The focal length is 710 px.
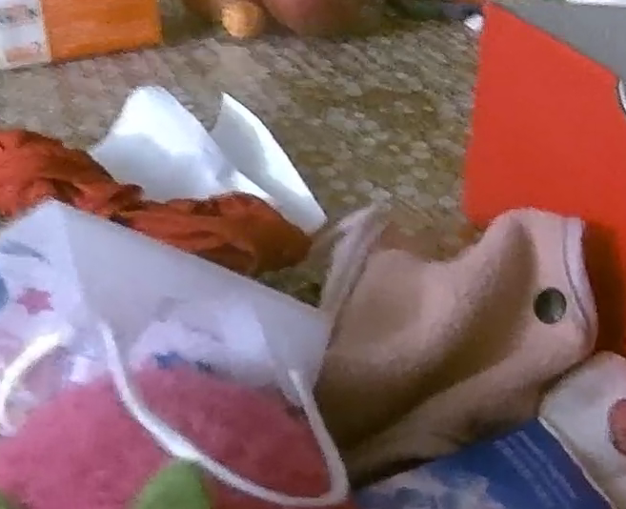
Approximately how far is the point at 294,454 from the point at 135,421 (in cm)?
3.5

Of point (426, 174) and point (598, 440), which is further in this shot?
point (426, 174)

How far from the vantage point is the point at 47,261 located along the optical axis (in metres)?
0.15

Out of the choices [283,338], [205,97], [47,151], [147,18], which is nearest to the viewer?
[283,338]

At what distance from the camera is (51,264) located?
15.4 cm

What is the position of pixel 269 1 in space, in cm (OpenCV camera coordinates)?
(-2.5, -20.2, 54.3)

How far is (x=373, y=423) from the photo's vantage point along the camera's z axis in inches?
7.93

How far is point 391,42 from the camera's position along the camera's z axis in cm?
57.1

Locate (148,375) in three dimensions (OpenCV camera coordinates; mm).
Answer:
(-34, 25, 143)

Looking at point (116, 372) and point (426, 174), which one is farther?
point (426, 174)

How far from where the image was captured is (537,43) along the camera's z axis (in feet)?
0.89

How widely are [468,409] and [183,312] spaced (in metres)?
0.09

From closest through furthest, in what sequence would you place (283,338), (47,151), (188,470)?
(188,470) < (283,338) < (47,151)

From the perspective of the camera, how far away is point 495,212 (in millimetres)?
327

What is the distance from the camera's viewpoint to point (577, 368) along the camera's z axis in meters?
0.23

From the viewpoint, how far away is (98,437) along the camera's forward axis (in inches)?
4.83

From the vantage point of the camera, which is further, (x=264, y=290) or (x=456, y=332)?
(x=456, y=332)

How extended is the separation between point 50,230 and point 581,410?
172mm

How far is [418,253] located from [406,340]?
0.151 feet

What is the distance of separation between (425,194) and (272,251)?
0.13m

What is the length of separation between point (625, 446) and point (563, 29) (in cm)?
20.7

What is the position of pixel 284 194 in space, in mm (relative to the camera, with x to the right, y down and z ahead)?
(-13, -29, 343)

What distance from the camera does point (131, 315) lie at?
0.16 metres
